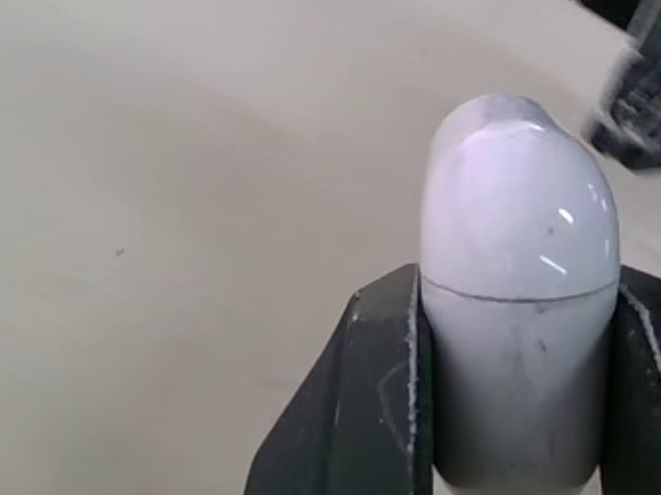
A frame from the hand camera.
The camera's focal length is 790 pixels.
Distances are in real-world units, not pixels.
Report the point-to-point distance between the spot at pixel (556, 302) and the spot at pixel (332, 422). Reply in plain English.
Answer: It comes to 23 mm.
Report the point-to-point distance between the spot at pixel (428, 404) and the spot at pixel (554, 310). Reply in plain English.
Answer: It comes to 15 mm.
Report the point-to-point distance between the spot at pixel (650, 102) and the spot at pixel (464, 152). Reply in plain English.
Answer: It comes to 23 mm.
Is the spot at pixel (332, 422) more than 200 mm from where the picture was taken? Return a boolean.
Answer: False
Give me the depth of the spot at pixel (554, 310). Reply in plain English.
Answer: Close to 72 mm.
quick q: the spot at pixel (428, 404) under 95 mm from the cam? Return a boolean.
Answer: True
